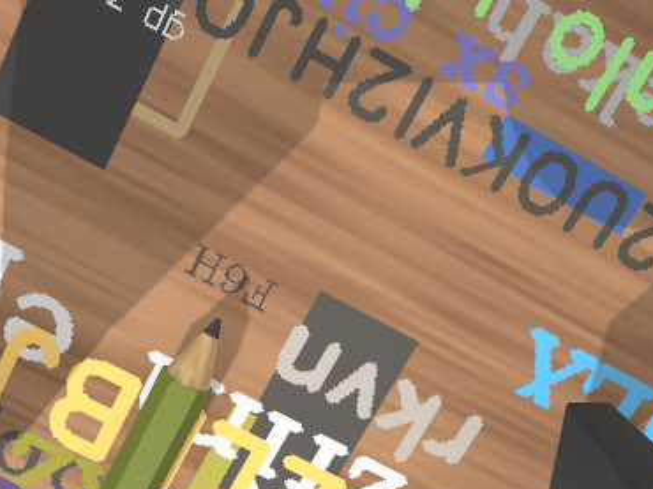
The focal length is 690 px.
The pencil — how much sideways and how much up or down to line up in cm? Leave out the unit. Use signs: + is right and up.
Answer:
[-2.4, -0.5]
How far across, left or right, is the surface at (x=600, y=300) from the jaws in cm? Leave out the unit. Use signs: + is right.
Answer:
6.4
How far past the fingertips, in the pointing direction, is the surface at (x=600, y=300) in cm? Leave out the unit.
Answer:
1.3
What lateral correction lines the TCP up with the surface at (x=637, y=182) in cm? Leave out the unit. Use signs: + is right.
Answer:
6.8
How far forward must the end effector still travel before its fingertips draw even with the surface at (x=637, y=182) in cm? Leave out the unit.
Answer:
1.7
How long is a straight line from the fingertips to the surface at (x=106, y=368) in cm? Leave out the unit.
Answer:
3.5
